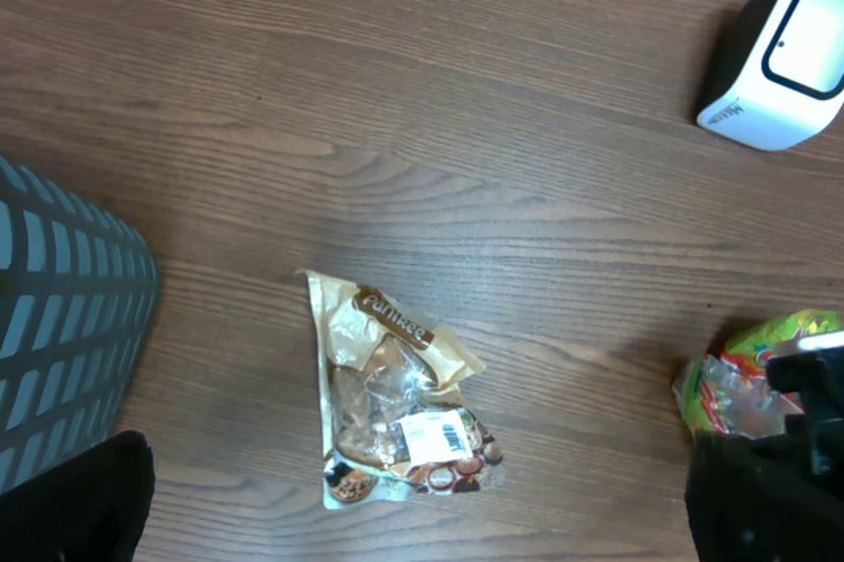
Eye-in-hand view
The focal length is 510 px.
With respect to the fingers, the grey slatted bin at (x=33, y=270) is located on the left.
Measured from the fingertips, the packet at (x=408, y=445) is thirty-one centimetres away.
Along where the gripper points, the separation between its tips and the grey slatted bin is twelve centimetres.
